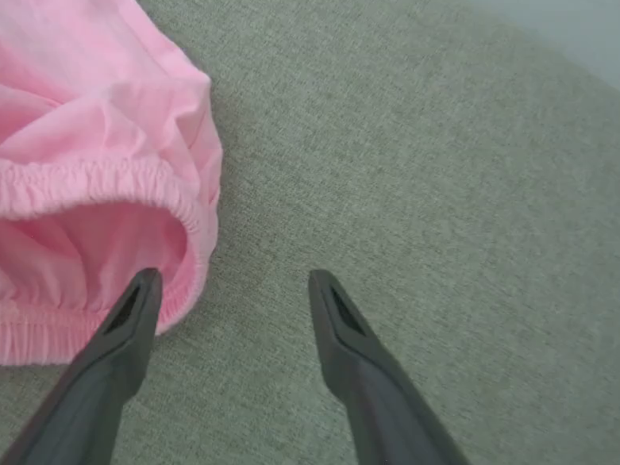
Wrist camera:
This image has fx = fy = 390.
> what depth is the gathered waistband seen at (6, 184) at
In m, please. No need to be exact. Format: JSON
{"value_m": 0.09}
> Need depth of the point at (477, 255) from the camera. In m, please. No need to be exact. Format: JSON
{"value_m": 0.19}
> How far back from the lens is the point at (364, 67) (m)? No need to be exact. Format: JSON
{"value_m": 0.21}
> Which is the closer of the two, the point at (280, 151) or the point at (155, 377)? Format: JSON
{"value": "point at (155, 377)"}
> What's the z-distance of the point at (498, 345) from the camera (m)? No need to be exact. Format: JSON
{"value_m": 0.18}
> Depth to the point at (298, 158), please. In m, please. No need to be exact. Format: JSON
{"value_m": 0.17}
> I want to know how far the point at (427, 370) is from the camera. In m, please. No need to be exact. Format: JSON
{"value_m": 0.17}
